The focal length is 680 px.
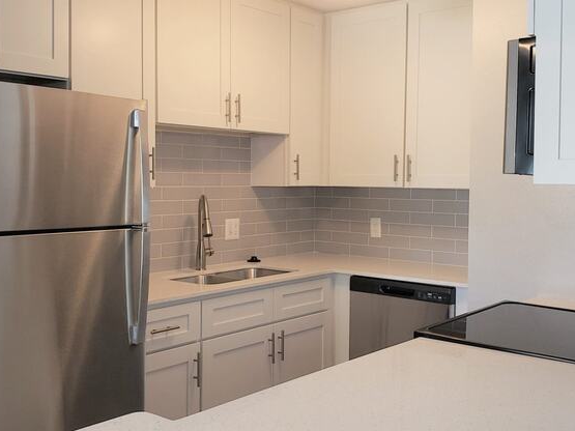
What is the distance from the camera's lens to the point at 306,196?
4.54 m

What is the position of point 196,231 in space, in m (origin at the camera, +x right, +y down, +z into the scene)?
(-0.50, 0.09, 3.74)

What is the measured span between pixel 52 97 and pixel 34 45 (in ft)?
1.47

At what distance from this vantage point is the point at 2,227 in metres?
2.13

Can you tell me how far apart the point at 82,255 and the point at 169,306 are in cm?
61

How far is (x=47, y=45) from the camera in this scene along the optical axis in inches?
103

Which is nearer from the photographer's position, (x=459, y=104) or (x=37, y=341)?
(x=37, y=341)

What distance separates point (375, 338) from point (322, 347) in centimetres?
31

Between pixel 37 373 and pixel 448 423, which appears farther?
pixel 37 373

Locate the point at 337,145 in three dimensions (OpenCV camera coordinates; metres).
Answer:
(0.30, -0.42, 4.06)

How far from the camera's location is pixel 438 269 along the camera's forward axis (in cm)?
382

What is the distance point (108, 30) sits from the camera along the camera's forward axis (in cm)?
284

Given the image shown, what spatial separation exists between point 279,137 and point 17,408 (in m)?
2.21

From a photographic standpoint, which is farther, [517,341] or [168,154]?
[168,154]

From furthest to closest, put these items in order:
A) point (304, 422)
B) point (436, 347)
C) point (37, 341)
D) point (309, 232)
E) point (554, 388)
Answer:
point (309, 232), point (37, 341), point (436, 347), point (554, 388), point (304, 422)

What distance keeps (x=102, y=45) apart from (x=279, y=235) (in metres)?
1.87

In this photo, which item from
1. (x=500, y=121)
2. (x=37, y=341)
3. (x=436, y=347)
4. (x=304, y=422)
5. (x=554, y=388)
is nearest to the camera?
(x=304, y=422)

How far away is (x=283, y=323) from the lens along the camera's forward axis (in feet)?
11.4

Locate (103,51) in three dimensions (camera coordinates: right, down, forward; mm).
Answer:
(-762, -679, 2822)

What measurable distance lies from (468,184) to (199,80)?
1.46 meters

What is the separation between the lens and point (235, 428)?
4.13 ft

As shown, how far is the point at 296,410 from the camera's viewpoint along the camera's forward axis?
1350 millimetres

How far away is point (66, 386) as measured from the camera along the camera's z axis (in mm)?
2314
